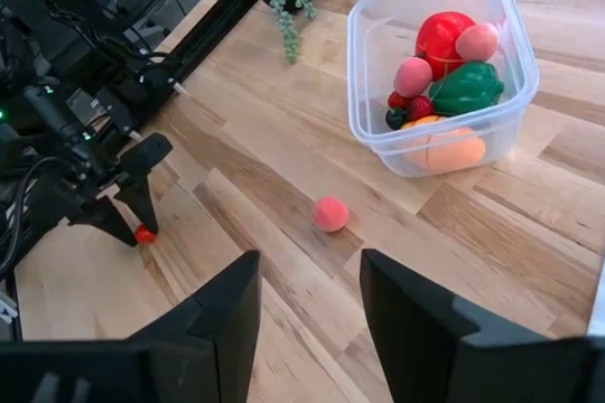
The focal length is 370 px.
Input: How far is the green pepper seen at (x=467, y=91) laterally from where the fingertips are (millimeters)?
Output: Taken left-right from the claw, the green pepper seen at (x=467, y=91) is located 136 millimeters to the right.
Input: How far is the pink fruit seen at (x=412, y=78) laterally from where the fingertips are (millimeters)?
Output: Taken left-right from the claw, the pink fruit seen at (x=412, y=78) is located 104 millimeters to the right.
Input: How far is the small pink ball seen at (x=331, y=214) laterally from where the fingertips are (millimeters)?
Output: Taken left-right from the claw, the small pink ball seen at (x=331, y=214) is located 33 millimeters to the right.
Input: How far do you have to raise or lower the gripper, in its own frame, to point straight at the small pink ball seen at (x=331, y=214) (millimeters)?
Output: In gripper coordinates, the vertical correction needed to align with the small pink ball seen at (x=331, y=214) is 69 millimeters down.
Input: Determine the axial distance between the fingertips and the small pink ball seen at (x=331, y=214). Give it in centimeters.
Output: Depth-wise, along the approach, the small pink ball seen at (x=331, y=214) lies in front of the fingers by 20.7 centimeters.
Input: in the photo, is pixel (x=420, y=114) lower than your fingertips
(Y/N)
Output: N.
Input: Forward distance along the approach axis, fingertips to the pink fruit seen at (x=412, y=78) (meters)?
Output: The fingertips would draw level with the pink fruit seen at (x=412, y=78) after a forward move of 0.243 meters.
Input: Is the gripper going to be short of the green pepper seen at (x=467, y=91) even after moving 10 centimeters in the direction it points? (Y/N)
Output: Y
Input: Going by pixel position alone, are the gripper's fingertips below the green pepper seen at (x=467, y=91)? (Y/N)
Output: Y.
